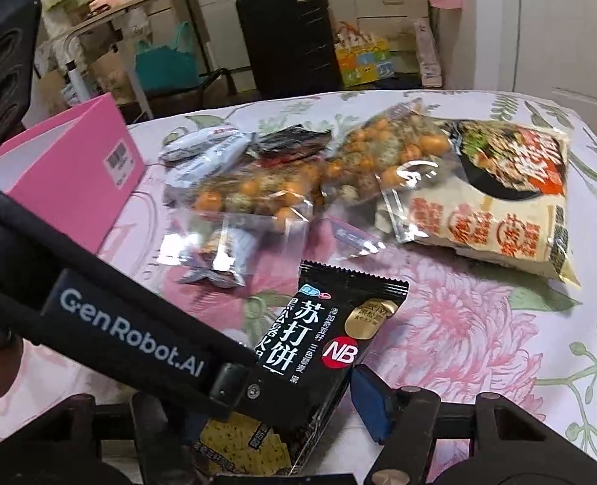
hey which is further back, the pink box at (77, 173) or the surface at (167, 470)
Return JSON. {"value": "pink box at (77, 173)"}
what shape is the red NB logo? It's round.
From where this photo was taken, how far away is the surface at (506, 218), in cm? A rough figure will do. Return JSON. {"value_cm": 20}
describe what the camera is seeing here A black gripper is at a black snack packet on a floral-covered table, with more packaged food and a pink box behind it.
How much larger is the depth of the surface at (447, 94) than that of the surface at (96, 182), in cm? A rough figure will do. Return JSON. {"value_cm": 12}
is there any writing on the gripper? Yes, it says GenRobot.AI.
